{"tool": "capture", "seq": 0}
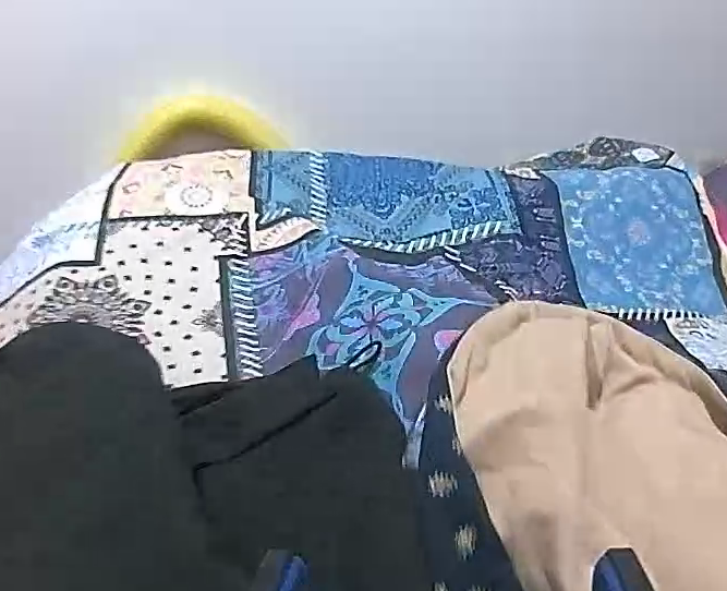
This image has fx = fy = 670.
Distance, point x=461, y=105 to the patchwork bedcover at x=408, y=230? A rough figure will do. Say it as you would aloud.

Eighty-six centimetres.

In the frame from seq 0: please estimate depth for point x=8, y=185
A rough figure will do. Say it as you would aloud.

One hundred twenty-four centimetres.

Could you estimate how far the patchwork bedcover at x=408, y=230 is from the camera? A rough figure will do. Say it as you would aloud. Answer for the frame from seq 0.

Sixty-one centimetres.

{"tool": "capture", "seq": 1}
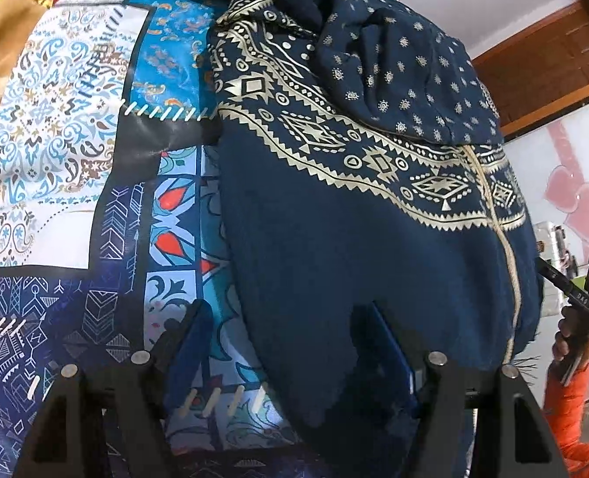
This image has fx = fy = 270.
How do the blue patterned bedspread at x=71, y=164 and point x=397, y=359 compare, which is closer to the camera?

Point x=397, y=359.

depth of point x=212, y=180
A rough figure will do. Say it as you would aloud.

Seventeen centimetres.

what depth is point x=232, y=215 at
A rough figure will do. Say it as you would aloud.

Twelve centimetres.

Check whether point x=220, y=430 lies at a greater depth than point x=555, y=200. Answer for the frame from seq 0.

No.

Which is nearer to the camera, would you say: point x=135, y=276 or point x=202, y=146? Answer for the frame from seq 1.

Point x=135, y=276.

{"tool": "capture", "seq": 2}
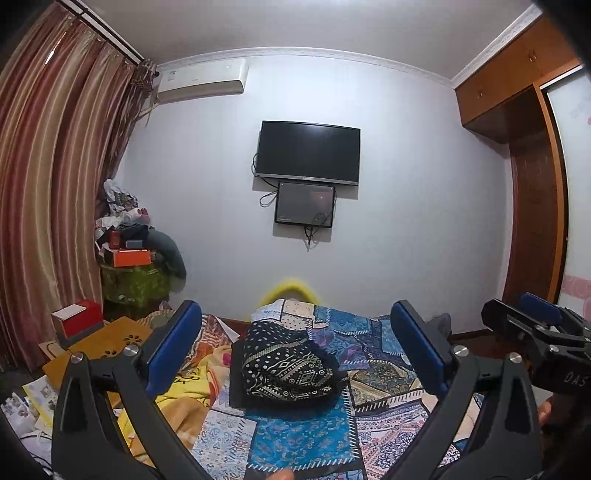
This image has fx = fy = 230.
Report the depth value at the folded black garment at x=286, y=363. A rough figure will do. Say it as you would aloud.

Forty-three centimetres.

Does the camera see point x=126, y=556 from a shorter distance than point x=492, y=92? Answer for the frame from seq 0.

Yes.

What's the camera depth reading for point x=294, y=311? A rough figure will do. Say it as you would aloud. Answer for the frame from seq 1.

Ten centimetres.

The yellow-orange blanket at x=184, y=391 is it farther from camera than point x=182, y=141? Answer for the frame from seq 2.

No.

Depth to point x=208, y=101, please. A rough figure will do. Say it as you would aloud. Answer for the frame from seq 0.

One hundred twenty-six centimetres.

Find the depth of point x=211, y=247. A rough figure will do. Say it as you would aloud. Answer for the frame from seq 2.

One hundred sixty-two centimetres.

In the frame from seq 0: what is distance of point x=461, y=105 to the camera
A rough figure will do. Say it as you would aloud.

One hundred thirty-nine centimetres.

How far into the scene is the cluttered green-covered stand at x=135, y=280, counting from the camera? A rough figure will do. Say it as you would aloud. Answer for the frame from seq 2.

One hundred nineteen centimetres.

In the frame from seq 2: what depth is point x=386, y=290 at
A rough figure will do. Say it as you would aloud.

One hundred sixty-three centimetres.

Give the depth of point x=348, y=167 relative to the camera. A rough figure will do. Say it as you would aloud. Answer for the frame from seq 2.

One hundred fifty centimetres.

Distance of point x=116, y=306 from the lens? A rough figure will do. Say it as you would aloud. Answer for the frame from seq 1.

Eleven centimetres.

